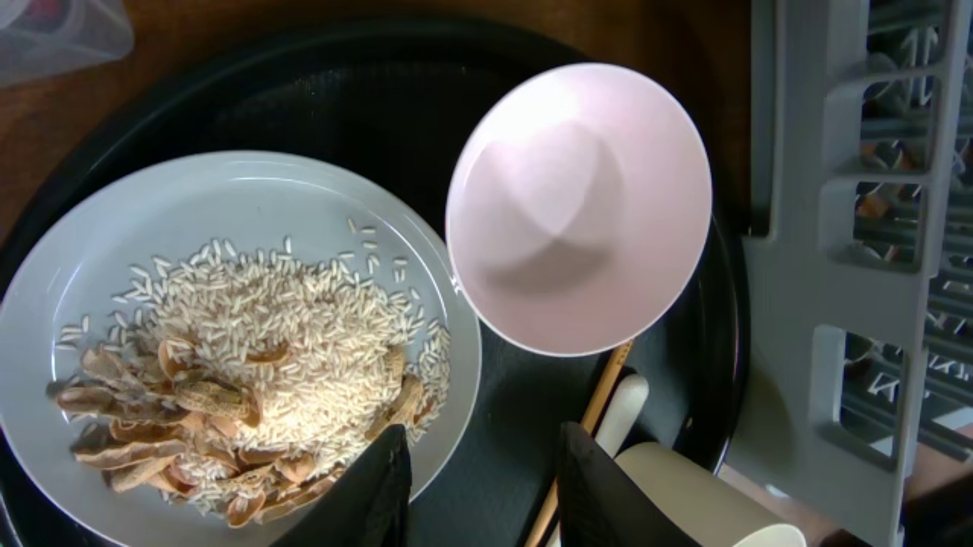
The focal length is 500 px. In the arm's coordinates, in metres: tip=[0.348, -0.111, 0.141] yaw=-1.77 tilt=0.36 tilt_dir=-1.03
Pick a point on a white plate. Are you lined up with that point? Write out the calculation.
White plate: pixel (251, 198)
Going straight down, the gripper lands at: (402, 283)
Offset right in the image: about -0.061 m
Offset up in the image: about 0.040 m
Image right, in the arm's axes = (cos(yaw), sin(yaw)) = (cos(-1.77), sin(-1.77)) = (-0.198, -0.980)
Image up, in the arm's axes = (-sin(yaw), cos(yaw)) = (0.980, -0.198)
Move = offset right * image right + offset up * image up = -0.061 * (-0.198, -0.980) + 0.040 * (0.980, -0.198) = (0.051, 0.052) m
Target = tip + move = (0.348, -0.111) + (0.051, 0.052) = (0.399, -0.059) m
Length of the move = sqrt(0.051^2 + 0.052^2) = 0.073 m
Lined up (within 0.02 m)? 0.073 >= 0.02, so no
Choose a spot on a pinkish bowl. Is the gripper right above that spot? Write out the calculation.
Pinkish bowl: pixel (579, 204)
Going straight down, the gripper lands at: (402, 283)
Offset right in the image: about 0.090 m
Offset up in the image: about 0.035 m
Image right, in the arm's axes = (cos(yaw), sin(yaw)) = (cos(-1.77), sin(-1.77)) = (-0.198, -0.980)
Image up, in the arm's axes = (-sin(yaw), cos(yaw)) = (0.980, -0.198)
Move = offset right * image right + offset up * image up = 0.090 * (-0.198, -0.980) + 0.035 * (0.980, -0.198) = (0.016, -0.095) m
Target = tip + move = (0.348, -0.111) + (0.016, -0.095) = (0.364, -0.206) m
Length of the move = sqrt(0.016^2 + (-0.095)^2) = 0.096 m
Lined up (within 0.02 m)? 0.096 >= 0.02, so no
